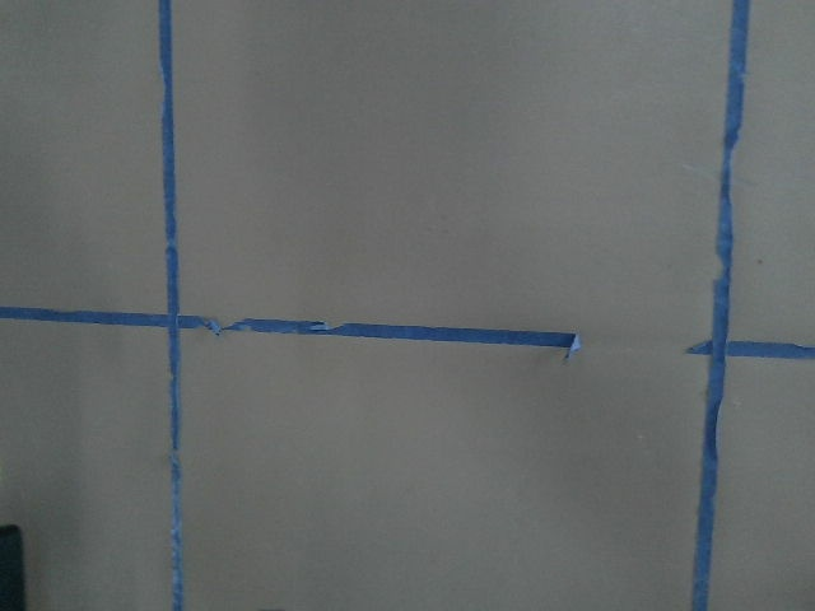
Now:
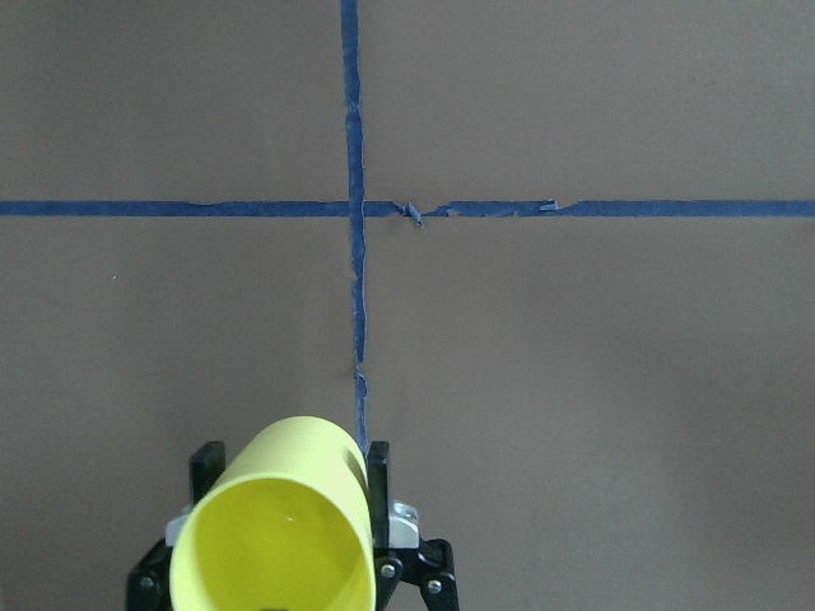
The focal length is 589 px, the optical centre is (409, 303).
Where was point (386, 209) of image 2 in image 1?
[195, 322]
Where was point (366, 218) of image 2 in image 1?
[180, 329]
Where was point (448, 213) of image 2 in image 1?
[243, 328]
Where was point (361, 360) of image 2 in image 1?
[175, 448]
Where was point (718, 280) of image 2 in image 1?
[465, 397]
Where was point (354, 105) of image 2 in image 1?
[172, 240]
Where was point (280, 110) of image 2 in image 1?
[119, 242]
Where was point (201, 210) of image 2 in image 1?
[60, 317]
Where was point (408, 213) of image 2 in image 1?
[210, 326]
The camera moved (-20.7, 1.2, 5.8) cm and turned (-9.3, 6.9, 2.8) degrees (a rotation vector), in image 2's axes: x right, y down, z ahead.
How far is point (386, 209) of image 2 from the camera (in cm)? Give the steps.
In image 1: (195, 322)
Lens distortion: small
With the camera's turn undone = (195, 322) rotated by (9.3, -6.9, -2.8) degrees = (108, 237)
Disparity in x = 108 − 386 = -278 px
Pixels from centre = 108 − 409 = -301 px
Depth = (focal length × move right − pixels from centre × move ahead) / disparity = (589 × (-20.7) − (-301) × 5.8) / (-278) = (-12192.3 − (-1745.8)) / (-278) = -10446.5 / (-278) = 37.6 cm
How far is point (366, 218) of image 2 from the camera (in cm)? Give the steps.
In image 1: (180, 329)
Lens distortion: small
With the camera's turn undone = (180, 329) rotated by (9.3, -6.9, -2.8) degrees = (92, 245)
Disparity in x = 92 − 366 = -274 px
Pixels from centre = 92 − 409 = -317 px
Depth = (focal length × move right − pixels from centre × move ahead) / disparity = (589 × (-20.7) − (-317) × 5.8) / (-274) = (-12192.3 − (-1838.6)) / (-274) = -10353.7 / (-274) = 37.8 cm
